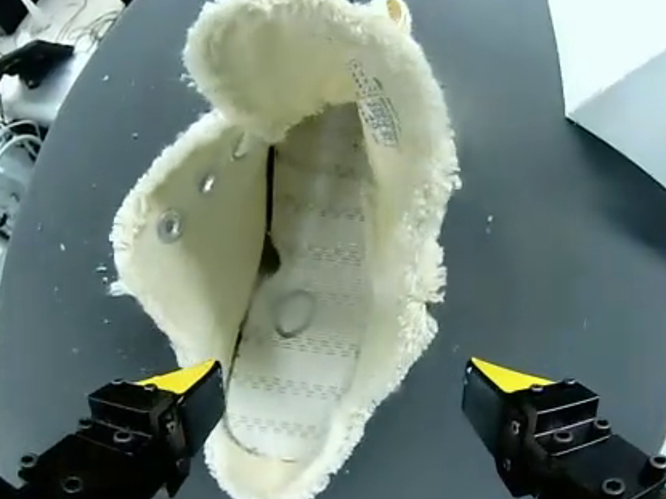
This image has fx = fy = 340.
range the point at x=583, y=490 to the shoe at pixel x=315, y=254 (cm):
16
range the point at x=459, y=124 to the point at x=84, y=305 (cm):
27
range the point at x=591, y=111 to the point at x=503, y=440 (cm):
26
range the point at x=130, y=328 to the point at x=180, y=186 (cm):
12
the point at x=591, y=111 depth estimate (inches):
8
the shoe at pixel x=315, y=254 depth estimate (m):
0.18
